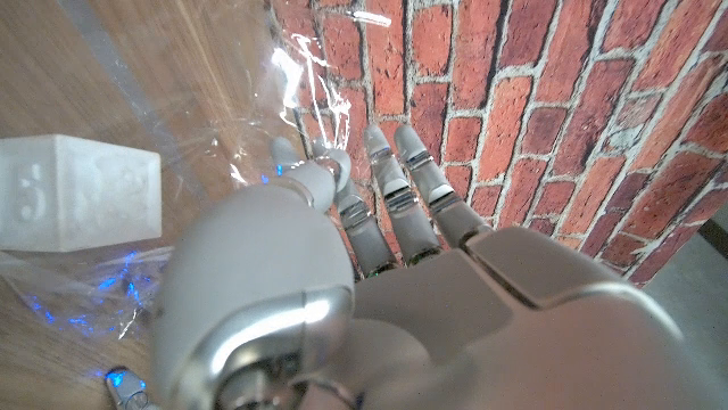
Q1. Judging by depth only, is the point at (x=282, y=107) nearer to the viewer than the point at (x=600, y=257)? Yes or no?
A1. yes

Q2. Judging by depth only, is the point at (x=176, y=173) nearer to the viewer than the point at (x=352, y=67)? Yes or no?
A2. yes

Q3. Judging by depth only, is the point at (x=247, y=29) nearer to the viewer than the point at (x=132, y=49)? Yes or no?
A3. no

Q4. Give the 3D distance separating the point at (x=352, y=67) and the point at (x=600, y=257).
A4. around 0.735 meters

